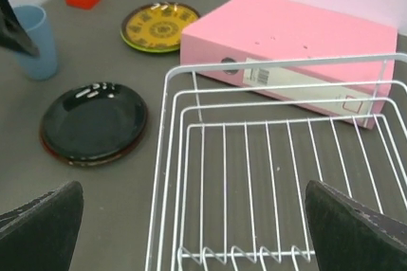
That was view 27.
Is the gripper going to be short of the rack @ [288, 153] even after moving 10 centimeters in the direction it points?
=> Yes
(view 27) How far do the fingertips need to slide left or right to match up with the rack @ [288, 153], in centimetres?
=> Right by 12.5 centimeters
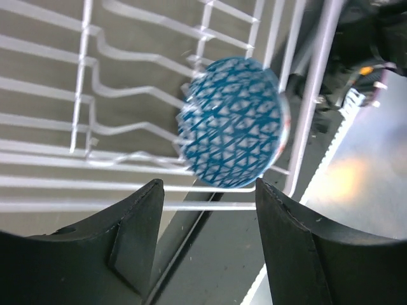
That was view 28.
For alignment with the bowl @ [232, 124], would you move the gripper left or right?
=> Right
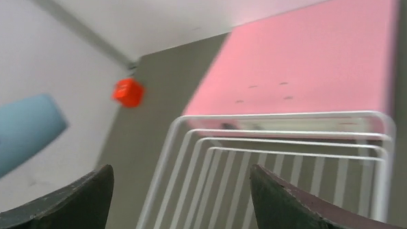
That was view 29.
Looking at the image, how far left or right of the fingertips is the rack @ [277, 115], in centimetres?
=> Right by 13.3 centimeters
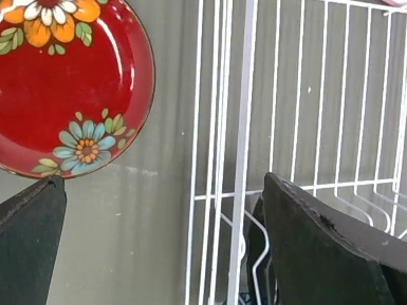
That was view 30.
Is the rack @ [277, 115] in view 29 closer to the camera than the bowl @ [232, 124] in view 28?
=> No
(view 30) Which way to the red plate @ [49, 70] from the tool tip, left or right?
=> Left
